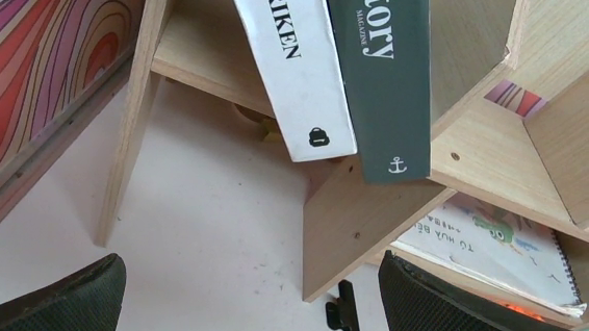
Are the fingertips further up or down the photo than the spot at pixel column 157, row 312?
up
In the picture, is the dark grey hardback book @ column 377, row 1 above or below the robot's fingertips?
above
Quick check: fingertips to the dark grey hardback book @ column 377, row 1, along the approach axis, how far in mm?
91 millimeters
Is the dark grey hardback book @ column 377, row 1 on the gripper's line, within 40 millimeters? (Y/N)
N
